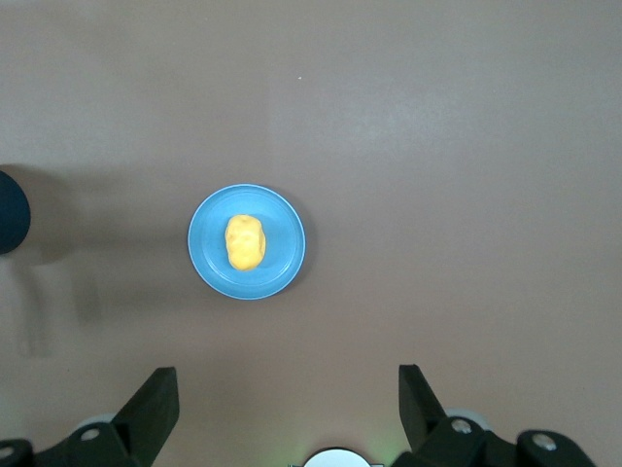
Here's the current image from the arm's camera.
Q1. I need the width of the light-blue plate at (258, 201).
Options: 0.279 m | 0.196 m
A1. 0.196 m

Q2. How wide does the yellow potato at (245, 237) measure?
Options: 0.033 m | 0.062 m
A2. 0.062 m

Q3. how long is the thing, the yellow potato at (245, 237)
Options: 0.047 m | 0.013 m | 0.024 m | 0.091 m
A3. 0.091 m

